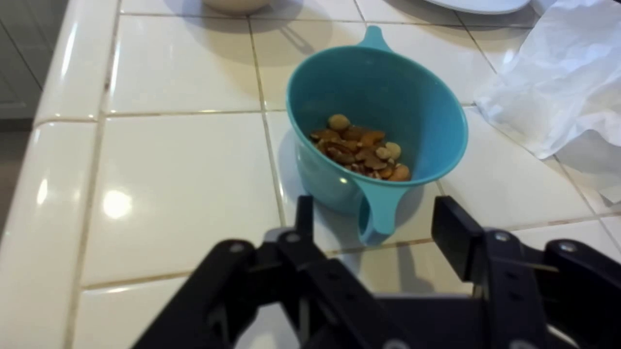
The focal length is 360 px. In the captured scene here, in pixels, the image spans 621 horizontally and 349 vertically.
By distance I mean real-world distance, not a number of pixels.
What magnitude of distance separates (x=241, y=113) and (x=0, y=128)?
1.388 m

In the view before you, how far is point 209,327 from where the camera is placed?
0.276ft

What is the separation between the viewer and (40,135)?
21.0cm

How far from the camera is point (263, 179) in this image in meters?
0.221

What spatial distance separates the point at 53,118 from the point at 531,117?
33.8cm

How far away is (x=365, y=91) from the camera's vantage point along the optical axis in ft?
0.743

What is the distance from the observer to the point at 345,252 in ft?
0.662

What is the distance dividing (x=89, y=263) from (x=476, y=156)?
255mm

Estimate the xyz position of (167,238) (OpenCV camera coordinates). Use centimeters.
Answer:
(-7.7, 3.4, 18.9)

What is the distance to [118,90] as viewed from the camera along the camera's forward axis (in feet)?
0.787

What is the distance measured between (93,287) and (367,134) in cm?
17.5

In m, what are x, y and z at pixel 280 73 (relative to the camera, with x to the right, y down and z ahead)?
(-0.024, -0.079, 0.279)

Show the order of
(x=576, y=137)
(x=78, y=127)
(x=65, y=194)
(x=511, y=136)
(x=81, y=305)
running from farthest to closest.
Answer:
(x=511, y=136)
(x=576, y=137)
(x=78, y=127)
(x=65, y=194)
(x=81, y=305)

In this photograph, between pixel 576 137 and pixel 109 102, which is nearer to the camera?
pixel 109 102

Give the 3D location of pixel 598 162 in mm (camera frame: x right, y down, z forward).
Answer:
(212, -9, 263)

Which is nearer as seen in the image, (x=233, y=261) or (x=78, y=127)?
(x=233, y=261)

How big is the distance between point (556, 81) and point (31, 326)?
0.380 metres

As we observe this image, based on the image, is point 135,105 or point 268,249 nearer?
point 268,249

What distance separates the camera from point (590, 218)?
249 mm

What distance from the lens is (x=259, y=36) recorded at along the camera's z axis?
0.986ft

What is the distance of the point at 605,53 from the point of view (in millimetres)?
287

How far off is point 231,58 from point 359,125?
0.384 ft

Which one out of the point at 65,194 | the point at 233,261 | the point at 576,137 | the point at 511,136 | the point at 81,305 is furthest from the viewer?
the point at 511,136
